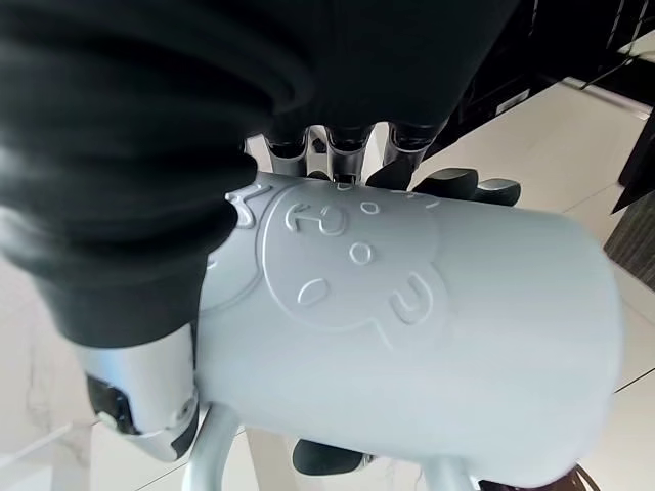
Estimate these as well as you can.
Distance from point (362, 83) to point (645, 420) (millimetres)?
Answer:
They're about 1339 mm apart.
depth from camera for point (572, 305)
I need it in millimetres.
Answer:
Roughly 79 mm.
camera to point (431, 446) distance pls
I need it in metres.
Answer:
It's 0.088 m away.
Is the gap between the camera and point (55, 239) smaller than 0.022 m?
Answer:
No.
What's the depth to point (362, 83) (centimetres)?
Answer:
It's 7.4 cm away.
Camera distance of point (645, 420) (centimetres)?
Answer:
The camera is 90.0 cm from point (645, 420).
